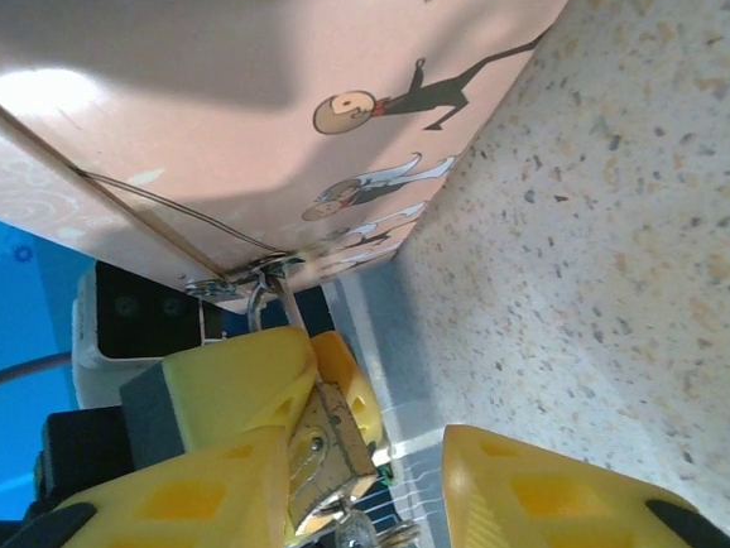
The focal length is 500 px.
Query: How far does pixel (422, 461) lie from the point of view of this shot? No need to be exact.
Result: 0.36 m
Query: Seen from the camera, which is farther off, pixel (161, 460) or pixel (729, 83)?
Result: Pixel (161, 460)
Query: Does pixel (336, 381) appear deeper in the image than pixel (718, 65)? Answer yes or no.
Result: Yes
